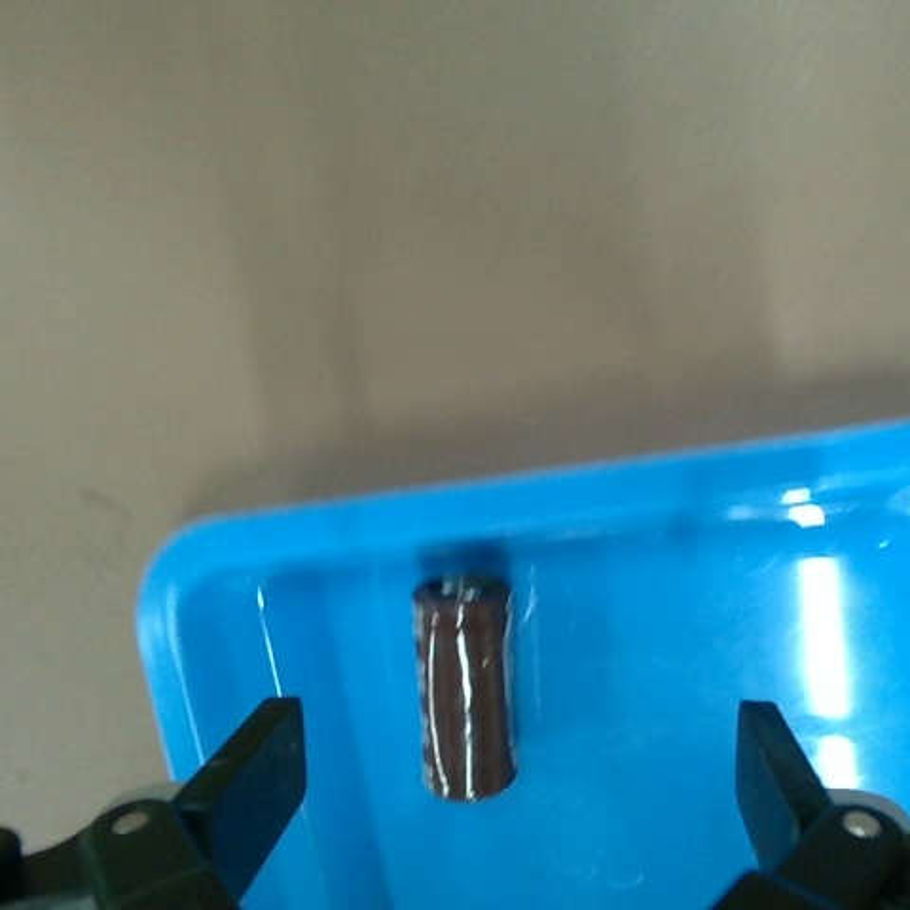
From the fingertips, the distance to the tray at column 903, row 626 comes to 11.6 cm.
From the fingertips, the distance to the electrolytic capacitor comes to 4.8 cm.
